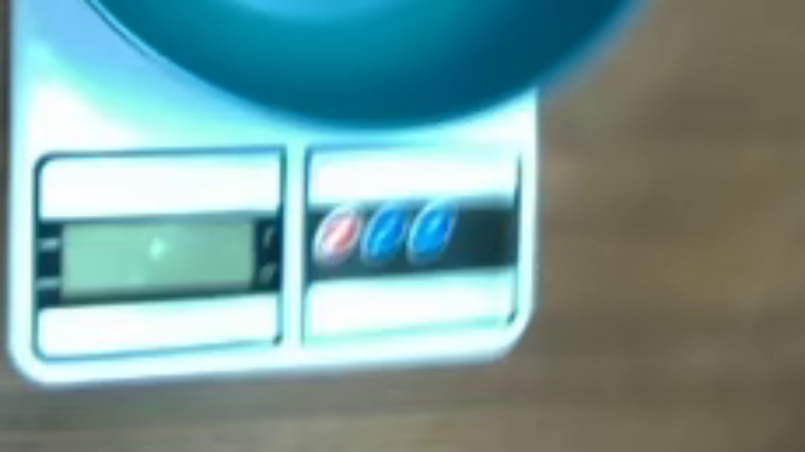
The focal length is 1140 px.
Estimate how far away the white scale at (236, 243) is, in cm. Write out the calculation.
Physical size ~ 15.1 cm
Edge pixels: (7, 146), (535, 155)
Apparent size = sqrt((535 - 7)**2 + (155 - 146)**2) = 528 px
Distance = focal length * physical size / apparent size = 1140 * 15.1 / 528 = 32.6 cm
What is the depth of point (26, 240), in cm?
29.6
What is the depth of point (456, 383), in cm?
35.4
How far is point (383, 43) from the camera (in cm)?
30.6
